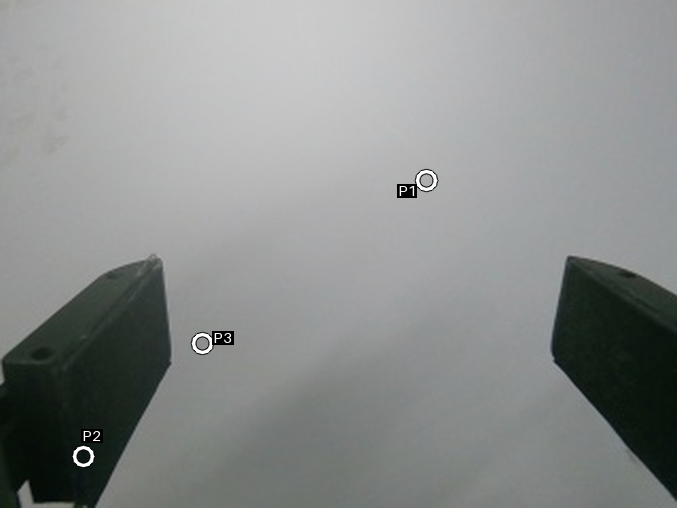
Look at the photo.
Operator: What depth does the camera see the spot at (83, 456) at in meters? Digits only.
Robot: 0.065
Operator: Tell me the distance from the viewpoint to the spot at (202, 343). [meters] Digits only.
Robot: 0.153
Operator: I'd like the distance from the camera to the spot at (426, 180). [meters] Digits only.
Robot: 0.185
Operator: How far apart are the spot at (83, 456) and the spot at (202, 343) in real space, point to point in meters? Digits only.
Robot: 0.088
